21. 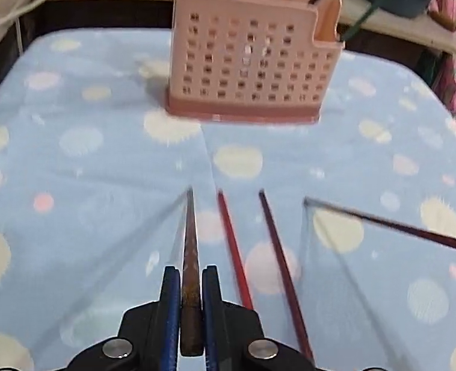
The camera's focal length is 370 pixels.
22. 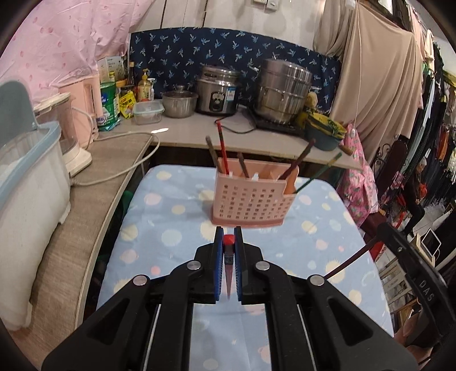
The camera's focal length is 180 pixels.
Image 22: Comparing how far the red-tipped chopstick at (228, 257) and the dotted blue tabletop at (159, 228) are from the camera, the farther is the dotted blue tabletop.
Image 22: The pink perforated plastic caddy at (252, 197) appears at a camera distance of 35.3cm.
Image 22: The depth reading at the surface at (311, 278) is 6.6cm.
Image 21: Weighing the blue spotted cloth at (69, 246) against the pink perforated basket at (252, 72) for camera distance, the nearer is the blue spotted cloth.
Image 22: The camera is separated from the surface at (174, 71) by 92.2cm.
